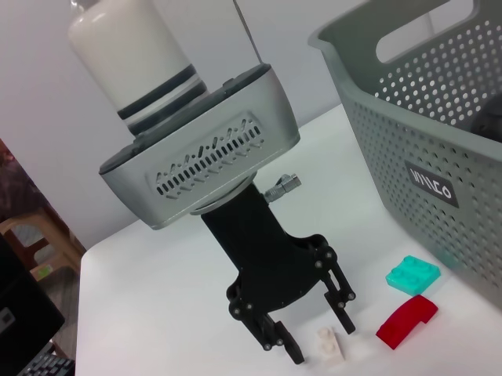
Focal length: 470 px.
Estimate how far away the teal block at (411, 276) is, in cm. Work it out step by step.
Actual size ≈ 3.3 cm
Opposite edges: (398, 289), (427, 262)
Size in the image = sqrt((427 - 398)^2 + (289 - 262)^2) = 40 px
Depth = focal length * actual size / size in the image = 470 * 3.3 / 40 = 38.8 cm
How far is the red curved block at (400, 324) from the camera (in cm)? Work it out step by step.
Actual size ≈ 4.8 cm
Opposite edges: (381, 340), (430, 301)
Size in the image = sqrt((430 - 381)^2 + (340 - 301)^2) = 63 px
Depth = focal length * actual size / size in the image = 470 * 4.8 / 63 = 35.8 cm
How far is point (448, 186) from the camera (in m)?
0.303
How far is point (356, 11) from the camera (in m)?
0.436
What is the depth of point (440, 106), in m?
0.497
